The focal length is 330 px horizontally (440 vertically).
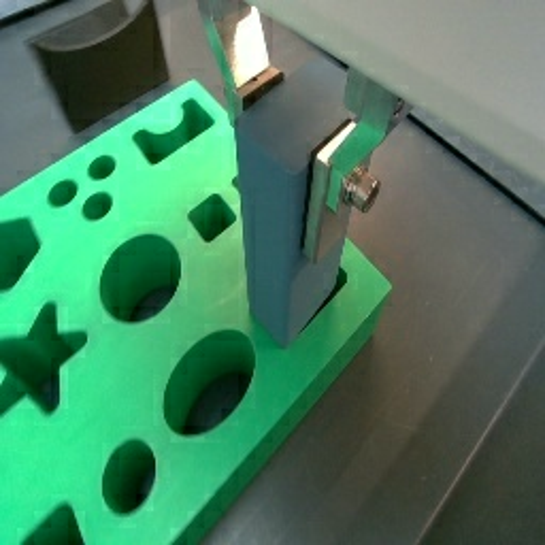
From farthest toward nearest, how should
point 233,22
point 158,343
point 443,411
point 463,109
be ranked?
point 443,411 > point 158,343 > point 233,22 > point 463,109

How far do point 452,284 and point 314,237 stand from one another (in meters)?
0.190

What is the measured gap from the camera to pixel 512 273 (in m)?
0.268

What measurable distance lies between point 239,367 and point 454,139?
27.2 centimetres

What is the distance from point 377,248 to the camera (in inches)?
11.09

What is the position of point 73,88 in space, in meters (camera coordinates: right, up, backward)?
(-0.194, 0.141, -0.332)

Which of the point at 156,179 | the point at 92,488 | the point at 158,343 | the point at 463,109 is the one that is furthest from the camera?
the point at 156,179

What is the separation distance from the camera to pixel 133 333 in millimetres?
198

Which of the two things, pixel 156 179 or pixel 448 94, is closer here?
pixel 448 94

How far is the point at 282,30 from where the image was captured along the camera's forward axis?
1.423 ft

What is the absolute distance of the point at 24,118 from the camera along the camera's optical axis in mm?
370

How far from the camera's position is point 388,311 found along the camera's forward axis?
10.06 inches

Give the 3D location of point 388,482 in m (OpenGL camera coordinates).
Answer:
(0.076, -0.097, -0.205)

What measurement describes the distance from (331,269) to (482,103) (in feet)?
0.398

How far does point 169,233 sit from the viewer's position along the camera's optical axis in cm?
23.0

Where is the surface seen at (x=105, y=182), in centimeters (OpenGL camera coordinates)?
(-12.2, 5.3, -25.2)

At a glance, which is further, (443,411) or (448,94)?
(443,411)

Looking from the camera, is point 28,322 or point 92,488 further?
point 28,322

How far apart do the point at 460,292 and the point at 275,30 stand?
0.335 meters

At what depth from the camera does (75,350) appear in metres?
0.211

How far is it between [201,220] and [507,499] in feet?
0.779

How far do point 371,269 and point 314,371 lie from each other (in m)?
0.066

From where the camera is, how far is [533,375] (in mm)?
230
